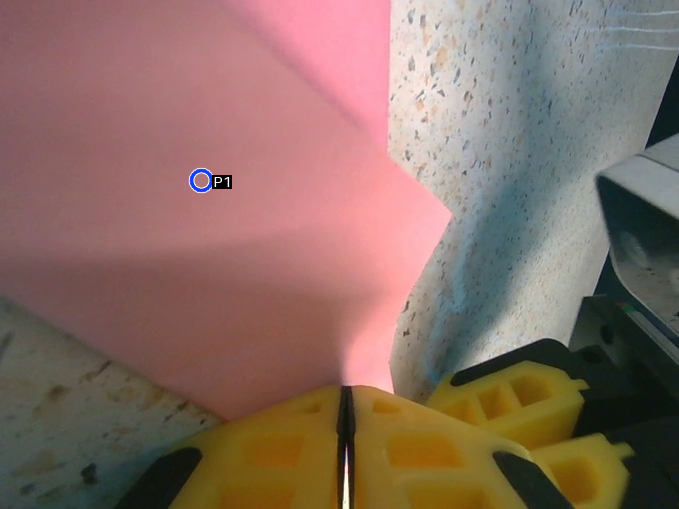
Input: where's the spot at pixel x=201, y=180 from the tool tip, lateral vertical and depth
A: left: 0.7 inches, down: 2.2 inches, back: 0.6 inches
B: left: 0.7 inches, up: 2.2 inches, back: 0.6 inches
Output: B
